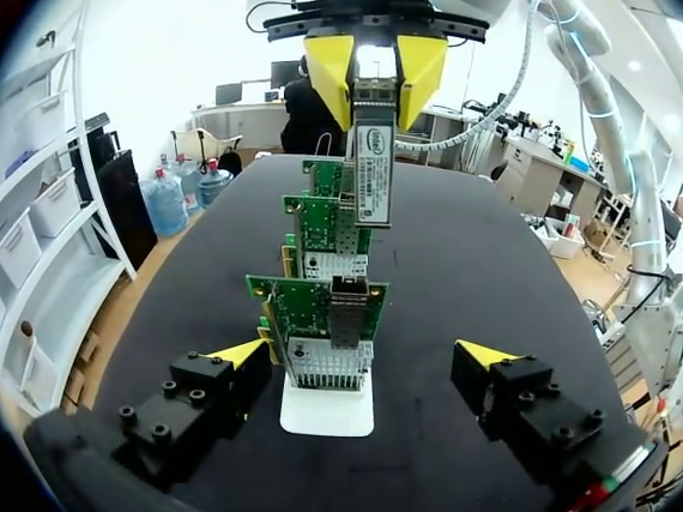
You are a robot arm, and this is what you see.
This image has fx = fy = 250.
1. Depth of the spot at (443, 100) minus depth of the spot at (423, 459)? No need to be exact.
2.18 m.
2. how far away is the spot at (270, 104) from the spot at (298, 187)
No need to be exact.
2.03 m.
3. Please tell me the depth of the spot at (270, 104) as seen from the camera. No need to be exact.
1.98 m.
4. I need to know: is the spot at (298, 187) over 0.2 m from the camera? (yes/no)
Yes.
